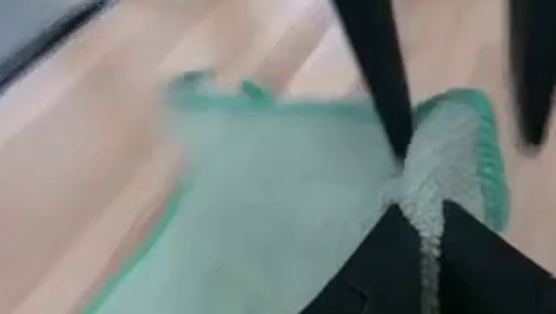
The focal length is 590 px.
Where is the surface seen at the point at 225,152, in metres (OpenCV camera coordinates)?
(-0.025, -0.002, 0.294)

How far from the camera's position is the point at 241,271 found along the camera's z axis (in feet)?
0.783

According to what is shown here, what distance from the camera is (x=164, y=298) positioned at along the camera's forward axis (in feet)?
0.784

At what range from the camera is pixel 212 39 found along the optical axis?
37.9 centimetres

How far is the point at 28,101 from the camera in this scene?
37.4 centimetres

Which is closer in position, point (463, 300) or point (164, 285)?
point (463, 300)

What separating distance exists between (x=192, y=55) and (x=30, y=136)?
100mm

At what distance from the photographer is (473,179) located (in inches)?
4.32

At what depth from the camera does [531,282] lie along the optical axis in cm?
7.0

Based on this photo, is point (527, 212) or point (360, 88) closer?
point (527, 212)

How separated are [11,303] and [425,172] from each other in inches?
8.28

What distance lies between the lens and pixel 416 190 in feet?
0.339

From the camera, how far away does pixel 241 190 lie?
272 millimetres

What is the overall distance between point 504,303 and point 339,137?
21.7 cm

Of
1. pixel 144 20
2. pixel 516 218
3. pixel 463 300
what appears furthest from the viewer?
pixel 144 20

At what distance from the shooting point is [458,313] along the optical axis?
3.11 inches

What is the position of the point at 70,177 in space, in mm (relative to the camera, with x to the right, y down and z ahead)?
(-101, 10, 310)

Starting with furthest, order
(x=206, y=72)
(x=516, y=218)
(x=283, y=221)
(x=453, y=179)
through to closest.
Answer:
(x=206, y=72) → (x=283, y=221) → (x=516, y=218) → (x=453, y=179)

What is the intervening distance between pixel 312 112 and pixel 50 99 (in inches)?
6.56

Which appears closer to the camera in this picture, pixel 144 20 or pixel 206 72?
pixel 206 72

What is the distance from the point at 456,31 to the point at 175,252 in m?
0.191

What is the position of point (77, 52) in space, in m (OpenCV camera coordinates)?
(-0.130, -0.069, 0.407)

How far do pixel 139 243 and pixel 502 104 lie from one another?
0.176 meters
